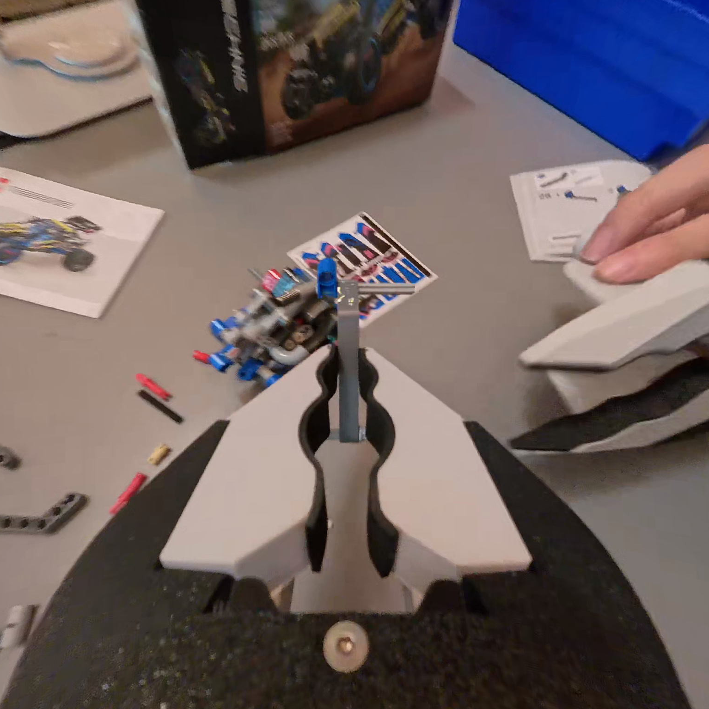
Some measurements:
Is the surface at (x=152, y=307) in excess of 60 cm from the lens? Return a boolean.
false
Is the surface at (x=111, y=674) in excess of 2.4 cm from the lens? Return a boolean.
true
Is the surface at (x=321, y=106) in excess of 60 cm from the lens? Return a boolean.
false
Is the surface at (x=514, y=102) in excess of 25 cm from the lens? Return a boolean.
true
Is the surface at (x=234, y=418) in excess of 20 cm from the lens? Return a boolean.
false
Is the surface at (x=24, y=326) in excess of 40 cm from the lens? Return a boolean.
false
